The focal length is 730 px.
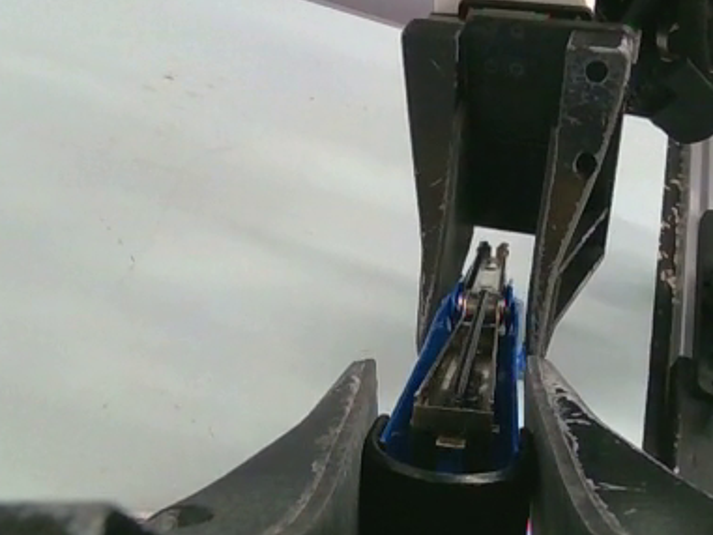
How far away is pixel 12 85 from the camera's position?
66.8 centimetres

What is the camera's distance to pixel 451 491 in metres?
0.120

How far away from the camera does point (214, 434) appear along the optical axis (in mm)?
483

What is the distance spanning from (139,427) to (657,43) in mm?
379

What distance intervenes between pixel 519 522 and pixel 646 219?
22.75 inches

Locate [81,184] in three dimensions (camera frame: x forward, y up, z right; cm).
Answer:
(60.7, 6.5, -21.3)

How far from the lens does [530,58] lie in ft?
0.884

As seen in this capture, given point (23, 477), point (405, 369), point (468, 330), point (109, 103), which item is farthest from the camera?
point (109, 103)

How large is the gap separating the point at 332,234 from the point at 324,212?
2.4cm

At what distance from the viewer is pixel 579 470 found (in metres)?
0.101

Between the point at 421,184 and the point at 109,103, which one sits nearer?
the point at 421,184

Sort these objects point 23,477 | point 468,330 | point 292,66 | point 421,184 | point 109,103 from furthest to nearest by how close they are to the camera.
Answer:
point 292,66 > point 109,103 > point 23,477 > point 421,184 > point 468,330

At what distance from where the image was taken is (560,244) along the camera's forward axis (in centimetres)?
26.0

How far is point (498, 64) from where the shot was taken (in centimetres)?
27.6

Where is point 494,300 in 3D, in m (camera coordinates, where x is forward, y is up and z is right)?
(0.196, -0.009, 0.038)

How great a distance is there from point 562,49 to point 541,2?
19mm

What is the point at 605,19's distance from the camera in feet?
1.093

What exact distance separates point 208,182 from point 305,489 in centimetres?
54.5

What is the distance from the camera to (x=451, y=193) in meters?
0.282

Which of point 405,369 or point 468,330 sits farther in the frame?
point 405,369

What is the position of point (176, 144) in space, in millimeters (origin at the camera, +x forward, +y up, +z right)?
(643, 103, -149)

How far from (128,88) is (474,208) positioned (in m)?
0.460

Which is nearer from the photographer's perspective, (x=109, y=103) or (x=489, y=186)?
(x=489, y=186)
